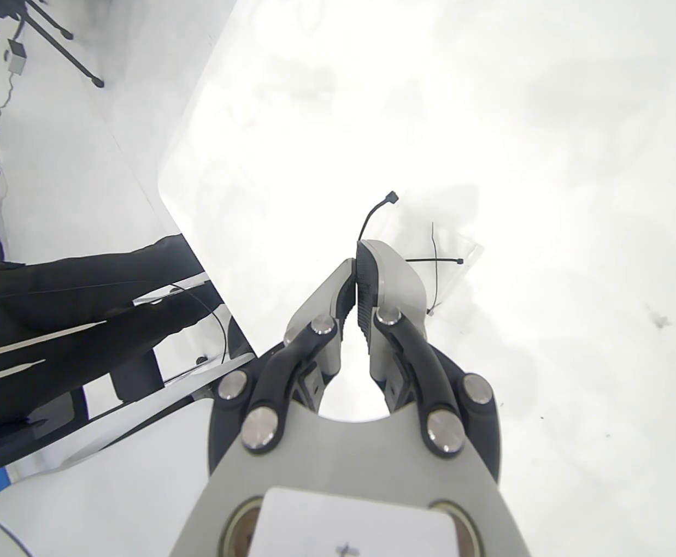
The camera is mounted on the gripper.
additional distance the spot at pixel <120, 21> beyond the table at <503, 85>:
124.8 cm
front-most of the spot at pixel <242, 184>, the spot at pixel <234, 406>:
the spot at pixel <234, 406>
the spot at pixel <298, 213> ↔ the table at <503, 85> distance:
23.2 cm
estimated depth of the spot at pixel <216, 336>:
155.5 cm
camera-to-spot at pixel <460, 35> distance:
18.0 cm
